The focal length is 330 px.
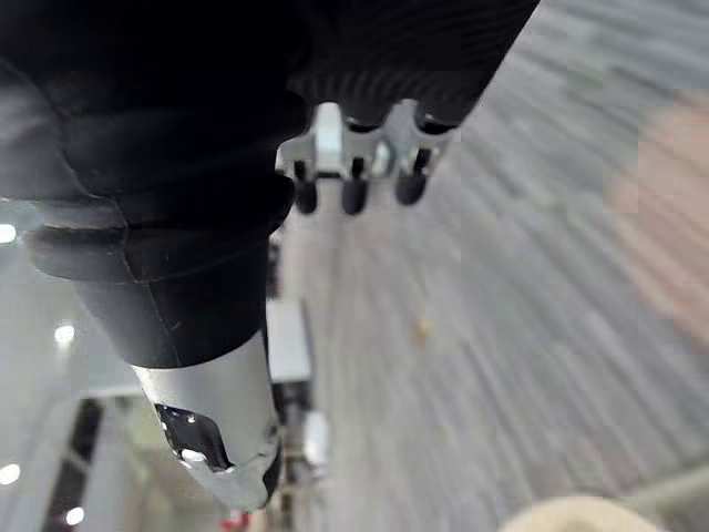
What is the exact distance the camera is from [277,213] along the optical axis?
0.060m

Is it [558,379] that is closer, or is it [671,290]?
[671,290]

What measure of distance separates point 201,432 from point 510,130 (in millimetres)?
1103

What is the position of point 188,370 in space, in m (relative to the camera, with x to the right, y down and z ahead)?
(-0.031, 0.018, 0.065)

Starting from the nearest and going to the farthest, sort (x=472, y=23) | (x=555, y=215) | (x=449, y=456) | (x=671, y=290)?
(x=472, y=23) < (x=671, y=290) < (x=555, y=215) < (x=449, y=456)

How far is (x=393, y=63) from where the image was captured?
0.062 metres

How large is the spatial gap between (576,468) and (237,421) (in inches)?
39.75

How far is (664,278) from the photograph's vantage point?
61.9cm

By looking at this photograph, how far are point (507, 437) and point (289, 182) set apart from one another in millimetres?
1178

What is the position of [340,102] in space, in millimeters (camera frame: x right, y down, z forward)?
(-1, -41, 77)

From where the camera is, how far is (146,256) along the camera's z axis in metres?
0.049

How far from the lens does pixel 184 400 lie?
0.227 ft

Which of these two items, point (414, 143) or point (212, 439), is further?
point (414, 143)

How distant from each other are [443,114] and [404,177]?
6.1 cm

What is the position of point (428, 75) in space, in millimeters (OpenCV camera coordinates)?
(17, -41, 68)

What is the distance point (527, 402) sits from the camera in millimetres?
924

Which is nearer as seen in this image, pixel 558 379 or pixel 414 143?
pixel 414 143

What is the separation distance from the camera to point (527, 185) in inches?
35.21

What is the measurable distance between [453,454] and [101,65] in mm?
1538

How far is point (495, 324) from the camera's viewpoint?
1.037m

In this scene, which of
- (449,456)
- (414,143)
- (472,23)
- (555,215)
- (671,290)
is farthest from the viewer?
(449,456)

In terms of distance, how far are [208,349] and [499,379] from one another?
1.130 meters

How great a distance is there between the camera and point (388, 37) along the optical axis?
0.053 metres
